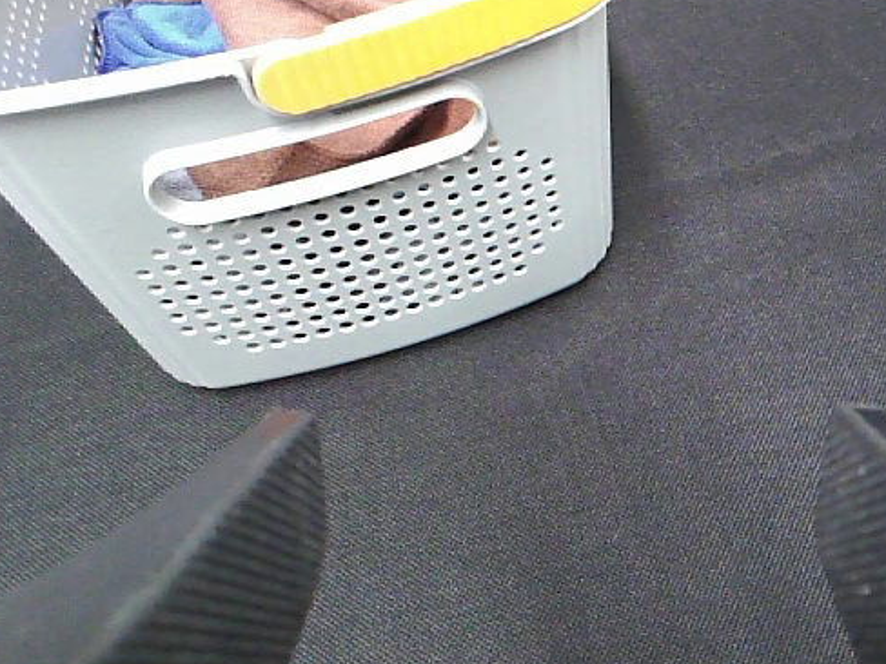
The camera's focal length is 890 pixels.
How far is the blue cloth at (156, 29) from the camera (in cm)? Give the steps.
Physical span ≈ 6.5 cm
Edge pixels: (95, 42), (212, 19)
Span in the image = √((212 - 95)² + (42 - 19)²) = 119 px
Distance = focal length × physical span / span in the image = 890 × 6.5 / 119 = 48.6 cm
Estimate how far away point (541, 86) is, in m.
0.337
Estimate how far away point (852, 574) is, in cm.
11.0
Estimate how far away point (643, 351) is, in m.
0.418
